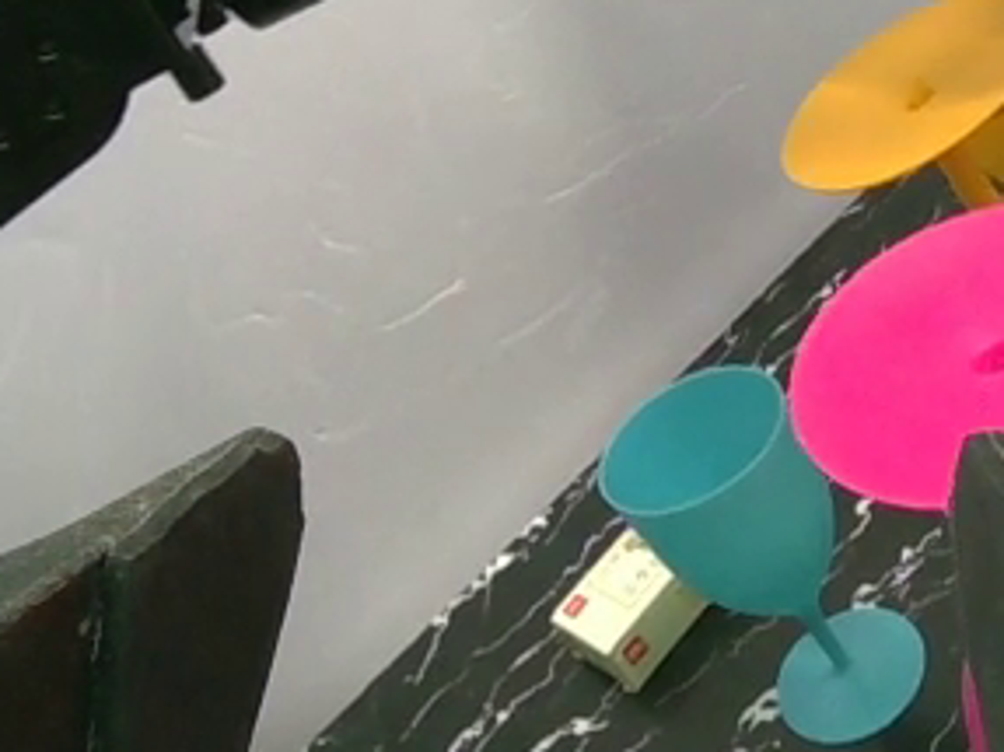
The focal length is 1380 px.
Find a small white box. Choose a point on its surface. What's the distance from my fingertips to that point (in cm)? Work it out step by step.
Where the fingertips would meet: pixel (623, 455), depth ≈ 14.9 cm
Small white box: pixel (631, 610), depth ≈ 70.0 cm
Ahead = object depth - fingertip depth = 70.0 - 14.9 = 55.1 cm
Right of the fingertips ≈ -2.6 cm
Down from the fingertips ≈ 14.1 cm
Distance = √(ahead² + right² + down²) = √(55.1² + (-2.6)² + 14.1²) = 56.9 cm
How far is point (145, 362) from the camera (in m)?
0.738
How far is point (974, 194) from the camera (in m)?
0.341
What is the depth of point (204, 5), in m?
0.317
